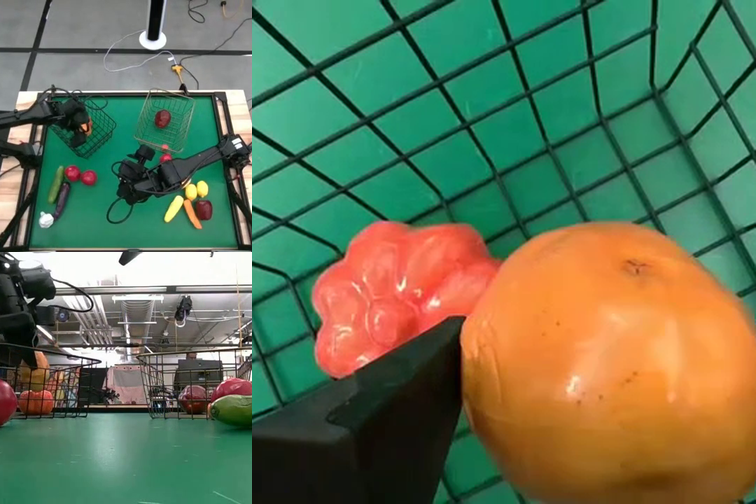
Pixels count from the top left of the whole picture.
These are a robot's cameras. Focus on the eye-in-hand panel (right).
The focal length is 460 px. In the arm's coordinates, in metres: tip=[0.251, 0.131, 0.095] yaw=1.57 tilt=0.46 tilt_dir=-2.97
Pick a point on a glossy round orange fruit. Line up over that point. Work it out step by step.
Glossy round orange fruit: at (620, 367)
Going straight down, the gripper lands at: (599, 335)
Error right in the image: about 0.004 m
Error up in the image: about -0.003 m
Image right, in the arm's axes = (cos(yaw), sin(yaw)) = (cos(1.57), sin(1.57)) = (0.001, 1.000)
Image up, in the arm's axes = (-sin(yaw), cos(yaw)) = (-1.000, 0.001)
Move = error right * image right + error up * image up = 0.004 * (0.001, 1.000) + (-0.003) * (-1.000, 0.001) = (0.003, 0.004) m
Target = tip + move = (0.251, 0.131) + (0.003, 0.004) = (0.254, 0.135) m
Length of the move = sqrt(0.003^2 + 0.004^2) = 0.005 m
Lined up before the move (within 0.02 m)? 0.005 < 0.02, so yes
